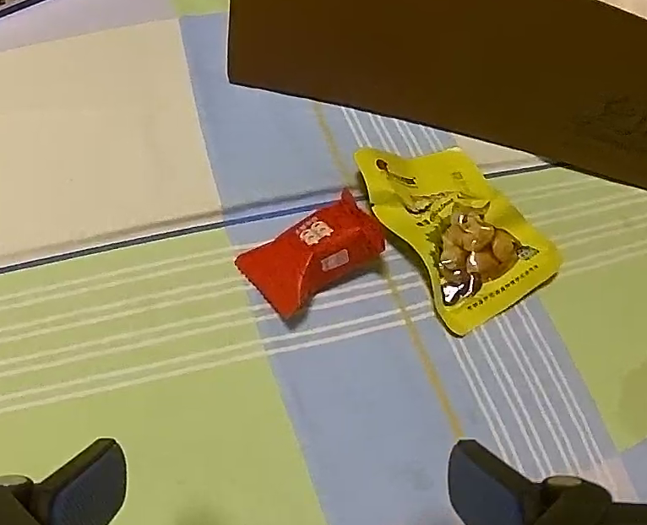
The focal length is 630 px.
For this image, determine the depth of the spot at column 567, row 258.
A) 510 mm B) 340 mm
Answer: B
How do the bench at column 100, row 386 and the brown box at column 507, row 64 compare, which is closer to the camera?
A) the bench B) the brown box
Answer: A
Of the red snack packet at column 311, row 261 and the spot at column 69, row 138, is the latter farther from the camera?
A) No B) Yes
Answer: B
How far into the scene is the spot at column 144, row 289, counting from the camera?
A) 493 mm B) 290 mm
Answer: B
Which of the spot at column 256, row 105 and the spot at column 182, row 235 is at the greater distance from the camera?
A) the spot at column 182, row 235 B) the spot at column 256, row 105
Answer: B
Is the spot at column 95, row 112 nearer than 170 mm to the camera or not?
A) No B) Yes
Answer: A
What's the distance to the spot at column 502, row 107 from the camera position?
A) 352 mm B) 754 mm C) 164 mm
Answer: A
